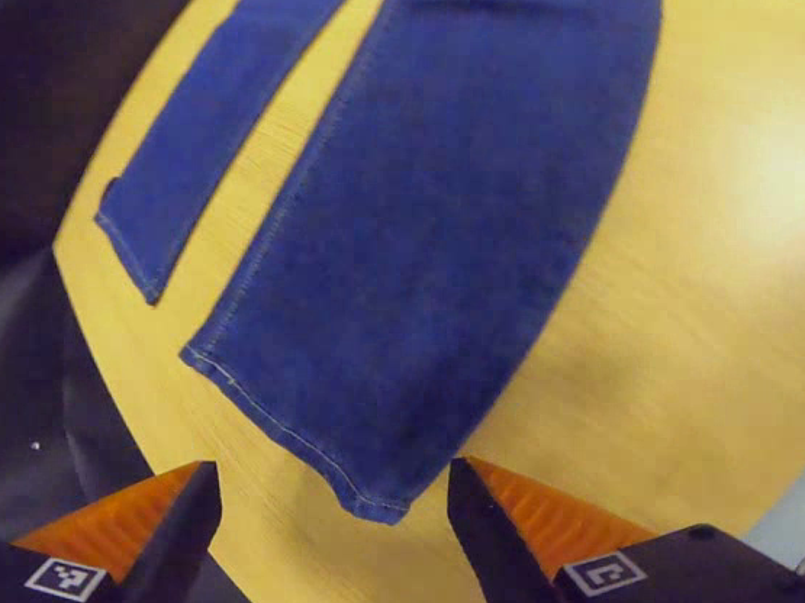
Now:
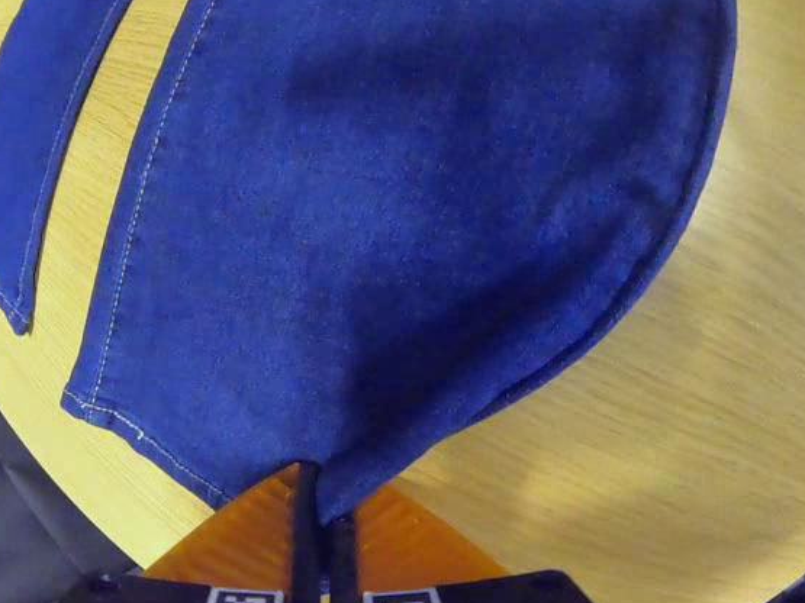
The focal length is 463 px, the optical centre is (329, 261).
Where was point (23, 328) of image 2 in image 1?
[153, 301]
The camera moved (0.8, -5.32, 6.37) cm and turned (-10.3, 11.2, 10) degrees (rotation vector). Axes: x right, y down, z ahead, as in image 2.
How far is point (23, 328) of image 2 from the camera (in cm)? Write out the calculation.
In image 1: (153, 301)
Lens distortion: too large to triangulate
Depth ≈ 26.2 cm
